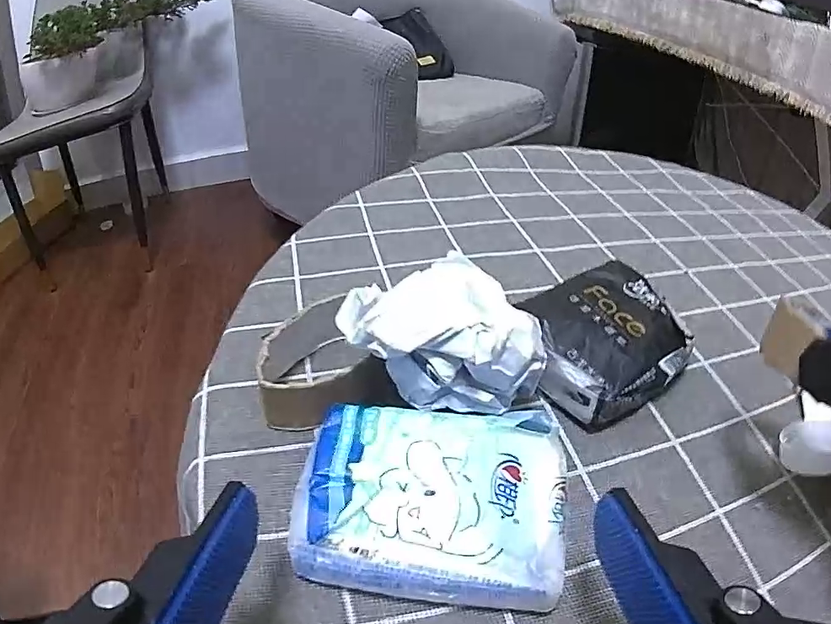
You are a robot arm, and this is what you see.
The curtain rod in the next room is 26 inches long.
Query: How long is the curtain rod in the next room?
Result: The curtain rod in the next room is 26 inches long.
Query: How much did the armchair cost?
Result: Can't tell from the photo.
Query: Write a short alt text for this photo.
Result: A gripper reaches over a round table with a checked cloth, where packs and crumpled white material lie.
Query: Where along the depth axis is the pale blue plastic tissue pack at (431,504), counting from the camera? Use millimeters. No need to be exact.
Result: 131 millimetres
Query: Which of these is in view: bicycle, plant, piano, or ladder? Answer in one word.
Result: Plant
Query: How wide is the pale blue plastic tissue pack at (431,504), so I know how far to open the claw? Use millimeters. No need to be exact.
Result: 74 millimetres
